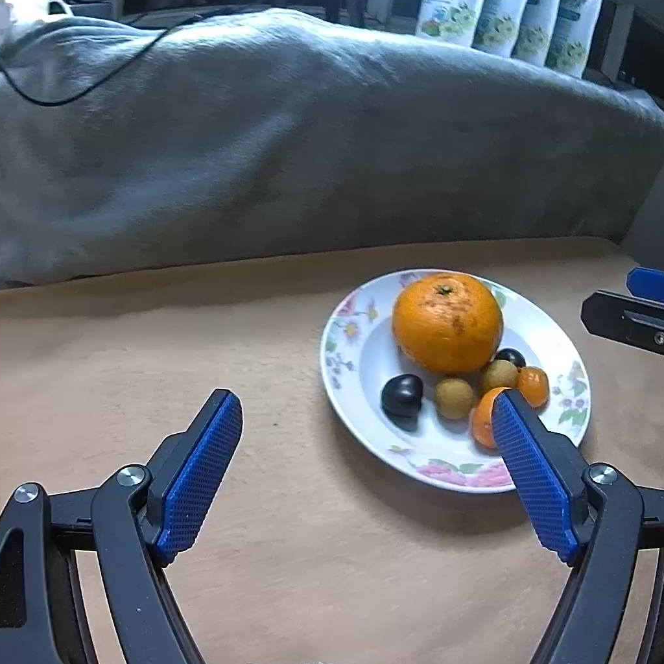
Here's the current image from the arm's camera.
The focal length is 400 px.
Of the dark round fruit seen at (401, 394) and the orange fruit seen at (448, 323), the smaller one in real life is the dark round fruit.
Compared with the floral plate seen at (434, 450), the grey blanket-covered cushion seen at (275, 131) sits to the left in the photo.
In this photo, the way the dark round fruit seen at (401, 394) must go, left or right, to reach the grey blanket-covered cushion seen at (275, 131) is left.
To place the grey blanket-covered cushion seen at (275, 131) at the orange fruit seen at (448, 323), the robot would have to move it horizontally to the right in the image.
